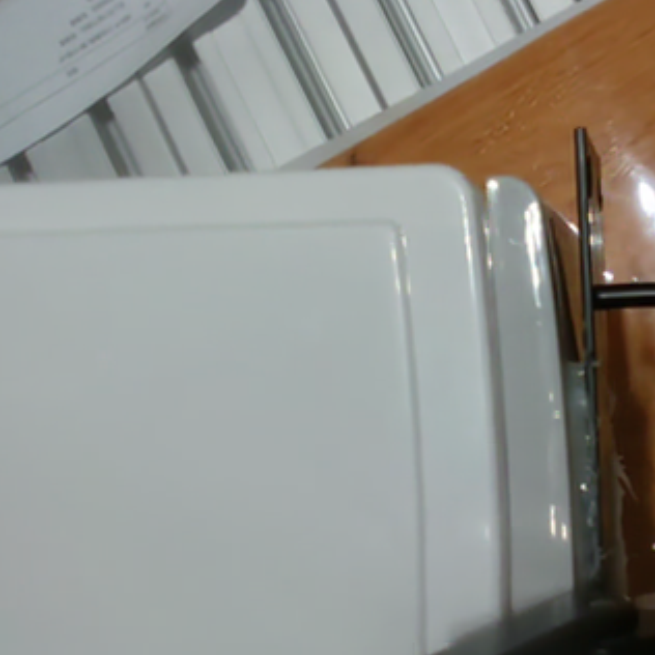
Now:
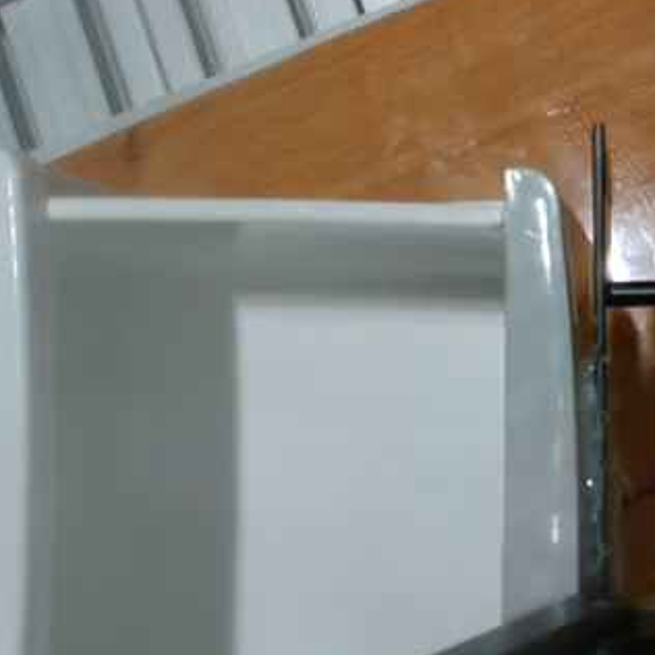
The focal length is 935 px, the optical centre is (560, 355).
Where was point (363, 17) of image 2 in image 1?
[584, 2]
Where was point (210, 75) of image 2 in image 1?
[426, 85]
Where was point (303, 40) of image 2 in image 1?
[522, 35]
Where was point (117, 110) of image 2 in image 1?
[332, 134]
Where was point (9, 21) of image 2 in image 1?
[205, 55]
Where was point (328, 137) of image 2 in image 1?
[560, 133]
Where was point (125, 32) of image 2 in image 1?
[330, 50]
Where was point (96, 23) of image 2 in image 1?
[298, 45]
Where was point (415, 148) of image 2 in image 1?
out of view
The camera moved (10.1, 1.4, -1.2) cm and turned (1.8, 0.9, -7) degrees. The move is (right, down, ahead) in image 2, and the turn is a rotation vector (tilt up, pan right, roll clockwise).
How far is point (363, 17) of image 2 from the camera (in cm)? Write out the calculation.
Match in image 1: (584, 2)
Lens distortion: small
Corrected for the turn = (584, 2) rotated by (-1.8, -0.9, 7) degrees = (610, 40)
Disparity in x = 610 - 363 = 247 px
Pixels from centre = 610 - 560 = 50 px
Depth = (focal length * move right - pixels from centre * move ahead) / disparity = (935 * 10.1 - 50 * (-1.2)) / 247 = (9443.5 - (-60)) / 247 = 9503.5 / 247 = 38.5 cm
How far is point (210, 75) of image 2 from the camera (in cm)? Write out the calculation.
Match in image 1: (426, 85)
Lens distortion: small
Corrected for the turn = (426, 85) rotated by (-1.8, -0.9, 7) degrees = (444, 101)
Disparity in x = 444 - 210 = 234 px
Pixels from centre = 444 - 560 = -116 px
Depth = (focal length * move right - pixels from centre * move ahead) / disparity = (935 * 10.1 - (-116) * (-1.2)) / 234 = (9443.5 - 139.2) / 234 = 9304.3 / 234 = 39.8 cm
